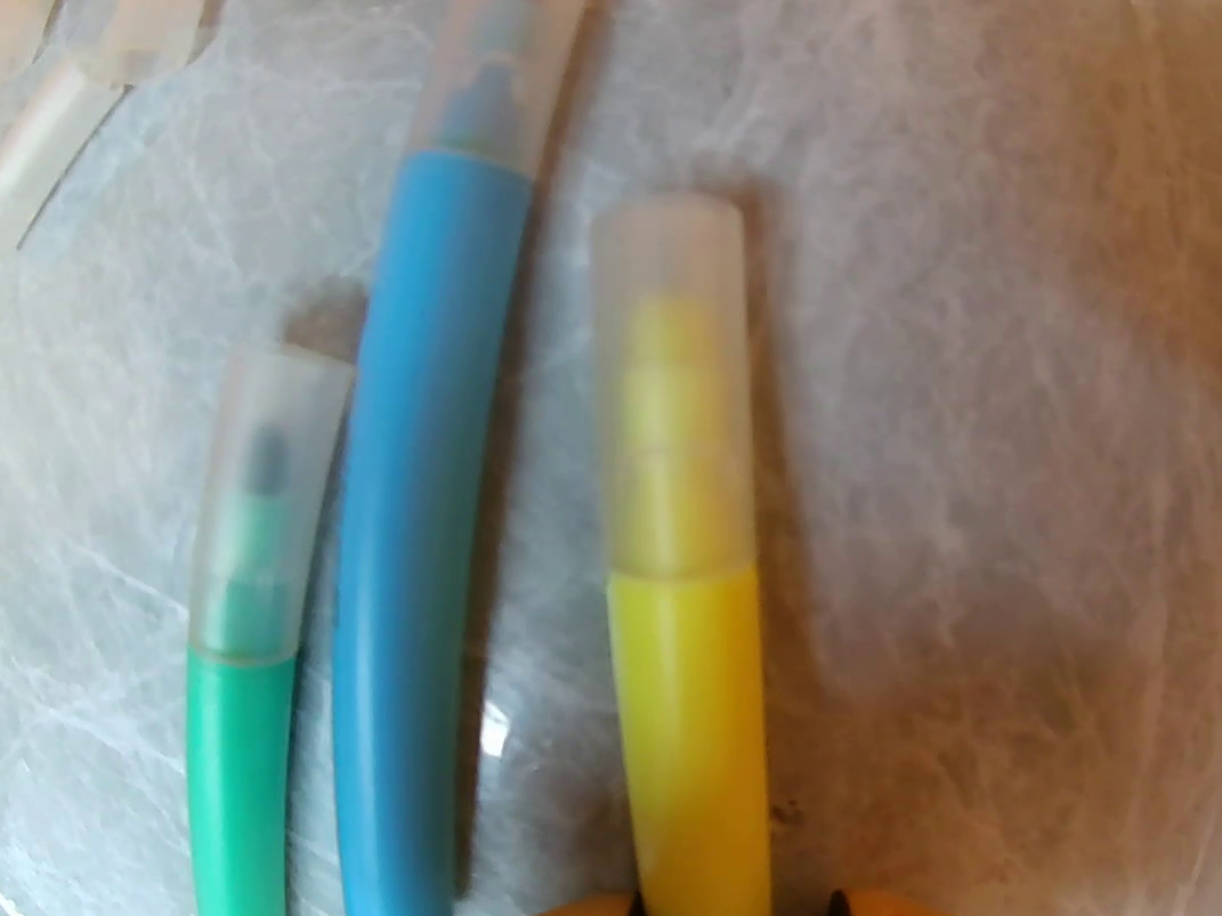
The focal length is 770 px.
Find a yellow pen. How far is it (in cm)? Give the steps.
Position in the image: (669, 257)
Edge pixels: (610, 631), (758, 624)
Span in the image = sqrt((758 - 610)**2 + (631 - 624)**2) = 148 px
Physical span ~ 1.5 cm
Depth = focal length * physical span / span in the image = 770 * 1.5 / 148 = 7.8 cm
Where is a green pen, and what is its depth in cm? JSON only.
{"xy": [283, 403], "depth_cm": 7.7}
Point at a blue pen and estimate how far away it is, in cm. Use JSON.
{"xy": [466, 180], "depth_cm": 6.9}
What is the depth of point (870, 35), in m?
0.077
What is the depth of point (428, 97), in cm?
7.5
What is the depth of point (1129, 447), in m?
0.084
